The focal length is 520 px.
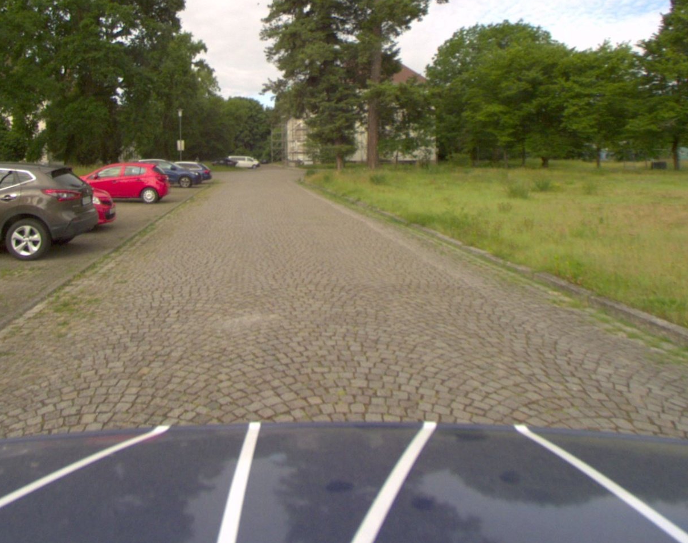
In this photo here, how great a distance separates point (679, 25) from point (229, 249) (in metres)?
32.8

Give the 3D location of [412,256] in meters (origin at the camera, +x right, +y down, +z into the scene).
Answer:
(1.07, -0.29, 9.36)

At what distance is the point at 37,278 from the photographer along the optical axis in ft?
23.8

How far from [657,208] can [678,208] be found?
1.79ft

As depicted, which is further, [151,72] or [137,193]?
[151,72]

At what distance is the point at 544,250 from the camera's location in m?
9.26

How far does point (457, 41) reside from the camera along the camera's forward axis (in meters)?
62.3

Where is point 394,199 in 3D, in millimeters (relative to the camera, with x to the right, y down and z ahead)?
(1614, -2523, 18448)

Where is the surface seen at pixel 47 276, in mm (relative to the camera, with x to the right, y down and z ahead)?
(-4574, 132, 7481)

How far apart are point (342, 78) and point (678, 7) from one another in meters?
21.2

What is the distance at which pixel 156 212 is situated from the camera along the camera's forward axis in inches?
632

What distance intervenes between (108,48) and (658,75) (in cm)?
3937

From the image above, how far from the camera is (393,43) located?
3545 cm

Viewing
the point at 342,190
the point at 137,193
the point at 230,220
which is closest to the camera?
the point at 230,220

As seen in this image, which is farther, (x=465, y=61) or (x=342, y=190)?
(x=465, y=61)

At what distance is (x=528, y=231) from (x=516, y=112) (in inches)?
1508

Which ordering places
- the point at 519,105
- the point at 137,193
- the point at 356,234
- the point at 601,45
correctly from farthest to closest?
the point at 519,105, the point at 601,45, the point at 137,193, the point at 356,234

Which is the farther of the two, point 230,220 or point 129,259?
point 230,220

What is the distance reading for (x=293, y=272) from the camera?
769 centimetres

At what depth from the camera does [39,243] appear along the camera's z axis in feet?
24.8

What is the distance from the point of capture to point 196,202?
19433 mm

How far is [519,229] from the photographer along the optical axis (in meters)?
11.8

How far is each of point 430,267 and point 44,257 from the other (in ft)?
20.1
